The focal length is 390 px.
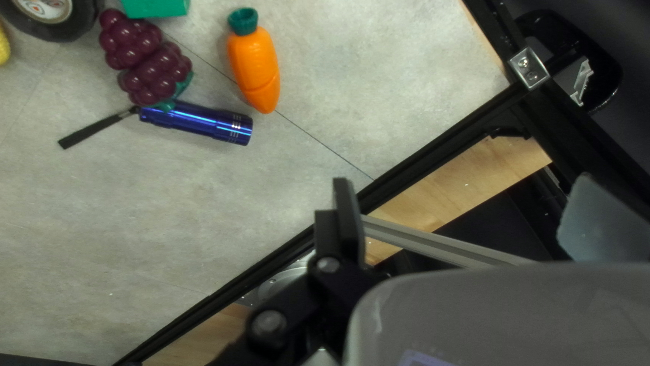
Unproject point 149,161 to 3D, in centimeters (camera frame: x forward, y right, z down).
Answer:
(35.7, -16.4, -2.0)

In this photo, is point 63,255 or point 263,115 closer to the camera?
point 263,115

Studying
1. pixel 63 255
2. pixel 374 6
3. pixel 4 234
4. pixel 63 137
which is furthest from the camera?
pixel 63 255

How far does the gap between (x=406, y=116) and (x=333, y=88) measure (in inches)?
3.18

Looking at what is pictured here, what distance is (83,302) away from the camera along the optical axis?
515 millimetres

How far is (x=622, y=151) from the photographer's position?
280mm

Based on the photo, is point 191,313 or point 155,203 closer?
point 155,203

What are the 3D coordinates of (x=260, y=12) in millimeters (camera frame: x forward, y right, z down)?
(274, -46, -121)

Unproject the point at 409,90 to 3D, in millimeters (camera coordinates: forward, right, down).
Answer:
(345, 76, -82)

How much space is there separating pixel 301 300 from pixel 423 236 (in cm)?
27.6

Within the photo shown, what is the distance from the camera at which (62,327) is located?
1.816ft

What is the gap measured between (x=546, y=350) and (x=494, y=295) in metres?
0.01

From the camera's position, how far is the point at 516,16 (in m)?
0.33

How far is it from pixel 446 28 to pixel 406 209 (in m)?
0.23

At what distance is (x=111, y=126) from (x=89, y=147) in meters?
0.03

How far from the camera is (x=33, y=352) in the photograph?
23.46 inches

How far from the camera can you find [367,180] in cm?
42.4

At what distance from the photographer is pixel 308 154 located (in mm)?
382

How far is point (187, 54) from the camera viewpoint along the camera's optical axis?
0.29m

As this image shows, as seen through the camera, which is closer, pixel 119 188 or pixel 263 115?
pixel 263 115

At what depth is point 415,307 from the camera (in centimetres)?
7.5

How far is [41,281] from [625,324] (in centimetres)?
57.5

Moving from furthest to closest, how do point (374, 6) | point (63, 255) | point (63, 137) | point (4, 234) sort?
1. point (63, 255)
2. point (4, 234)
3. point (63, 137)
4. point (374, 6)
